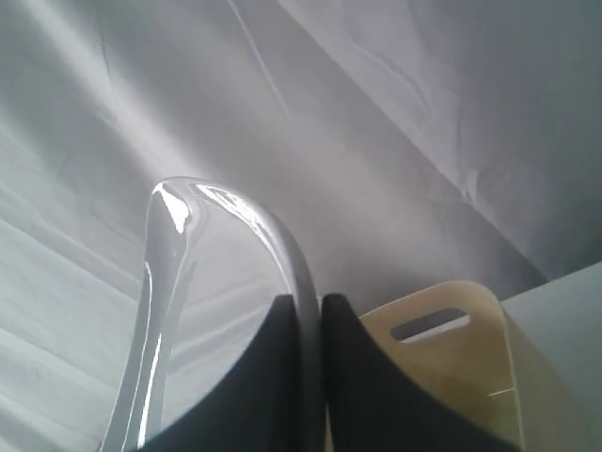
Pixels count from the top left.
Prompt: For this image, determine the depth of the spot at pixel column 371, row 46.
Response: Roughly 459 mm.

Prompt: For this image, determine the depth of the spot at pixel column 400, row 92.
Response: Roughly 480 mm.

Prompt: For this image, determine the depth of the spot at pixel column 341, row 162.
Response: Roughly 534 mm.

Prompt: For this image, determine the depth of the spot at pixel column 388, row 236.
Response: Roughly 580 mm.

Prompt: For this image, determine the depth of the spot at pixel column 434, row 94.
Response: Roughly 471 mm.

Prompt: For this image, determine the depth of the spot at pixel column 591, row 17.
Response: Roughly 407 mm.

